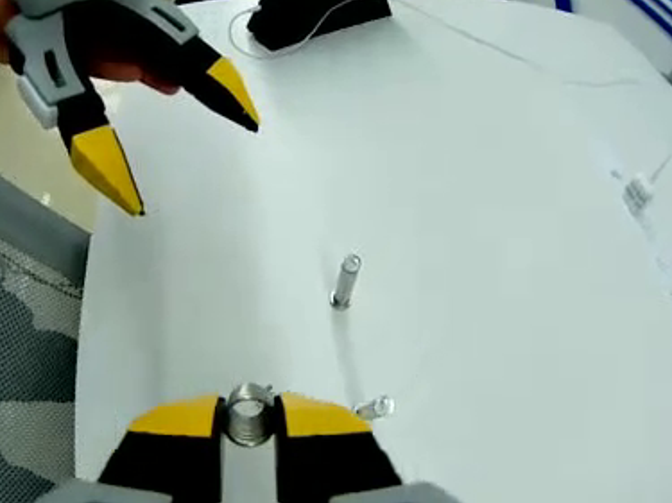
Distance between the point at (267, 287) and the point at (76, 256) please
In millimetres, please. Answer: 174
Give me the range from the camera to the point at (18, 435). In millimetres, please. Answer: 189
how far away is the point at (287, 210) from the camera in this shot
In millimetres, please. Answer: 309
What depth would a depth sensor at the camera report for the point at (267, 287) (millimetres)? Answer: 274
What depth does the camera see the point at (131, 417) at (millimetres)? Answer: 213
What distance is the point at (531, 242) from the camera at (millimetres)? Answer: 317
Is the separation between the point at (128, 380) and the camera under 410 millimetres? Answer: yes
